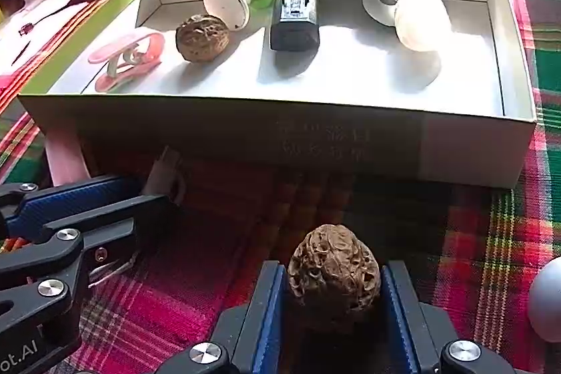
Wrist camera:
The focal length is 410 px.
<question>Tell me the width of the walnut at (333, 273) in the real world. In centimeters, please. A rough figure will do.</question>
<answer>3 centimeters</answer>
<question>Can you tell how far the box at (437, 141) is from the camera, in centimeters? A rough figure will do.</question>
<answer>13 centimeters</answer>
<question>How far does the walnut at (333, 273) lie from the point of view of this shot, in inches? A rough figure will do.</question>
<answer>4 inches</answer>
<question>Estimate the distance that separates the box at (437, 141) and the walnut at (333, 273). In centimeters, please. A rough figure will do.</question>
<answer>6 centimeters</answer>
